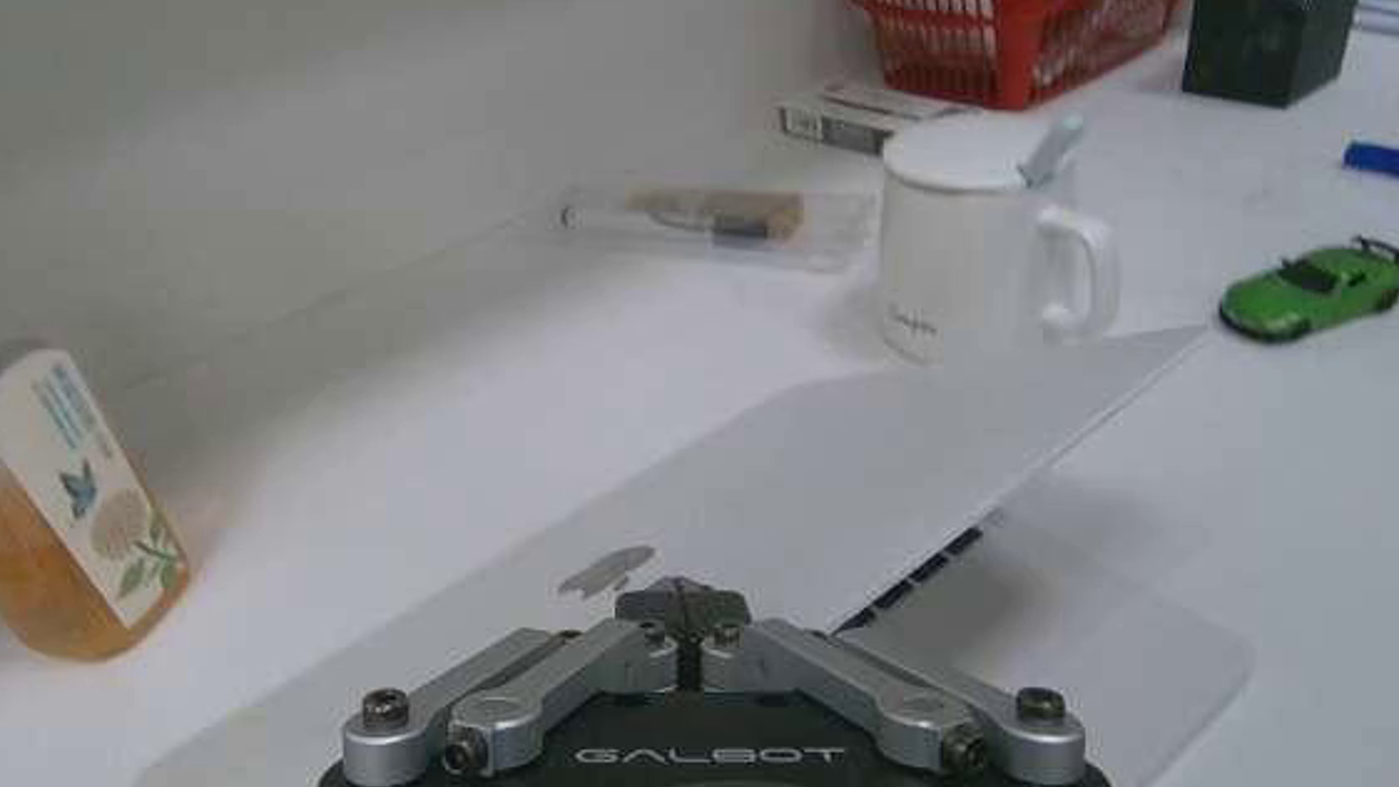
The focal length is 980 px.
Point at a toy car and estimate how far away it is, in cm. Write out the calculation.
Pixel: (1325, 287)
Edge pixels: (1305, 256), (1328, 327)
Apparent size = √((1328 − 1305)² + (327 − 256)²) = 75 px
Real size ≈ 3.5 cm
Distance = focal length × real size ÷ apparent size = 980 × 3.5 ÷ 75 = 45.7 cm
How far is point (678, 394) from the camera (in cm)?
48.7
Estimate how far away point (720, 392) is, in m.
0.48
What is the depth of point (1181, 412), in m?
0.41
